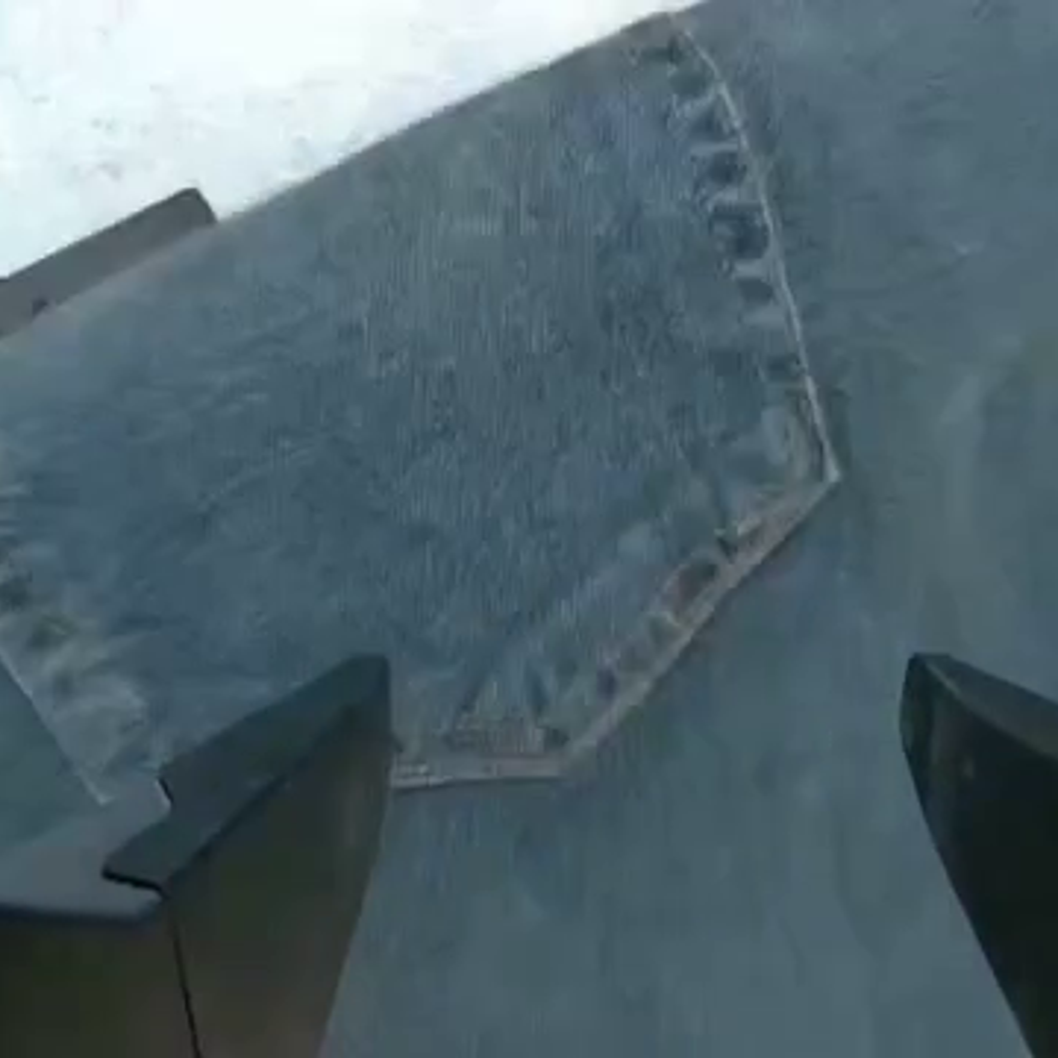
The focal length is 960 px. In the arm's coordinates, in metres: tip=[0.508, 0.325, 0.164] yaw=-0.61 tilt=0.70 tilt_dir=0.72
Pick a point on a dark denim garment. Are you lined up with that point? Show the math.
Dark denim garment: pixel (662, 407)
Spot straight below the gripper: (553, 755)
Offset right in the image ≈ 0.016 m
Offset up in the image ≈ 0.059 m
Image right, in the arm's axes = (cos(yaw), sin(yaw)) = (cos(-0.61), sin(-0.61)) = (0.820, -0.573)
Image up, in the arm's axes = (-sin(yaw), cos(yaw)) = (0.573, 0.820)
Move = offset right × image right + offset up × image up = 0.016 × (0.820, -0.573) + 0.059 × (0.573, 0.820) = (0.047, 0.039) m
Target = tip + move = (0.508, 0.325) + (0.047, 0.039) = (0.555, 0.364) m
Distance to move = √(0.047² + 0.039²) = 0.061 m
Lined up (within 0.02 m)? 0.061 ≥ 0.02, so no
